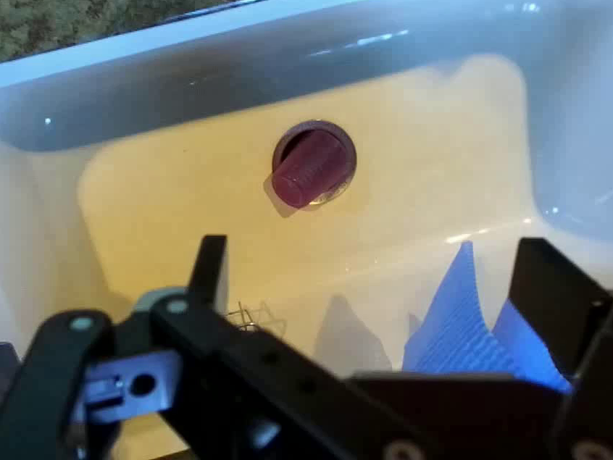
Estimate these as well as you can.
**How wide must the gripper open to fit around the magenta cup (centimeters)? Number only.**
7.3

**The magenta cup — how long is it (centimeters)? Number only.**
10.5

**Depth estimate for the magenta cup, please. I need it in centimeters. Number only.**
65.6

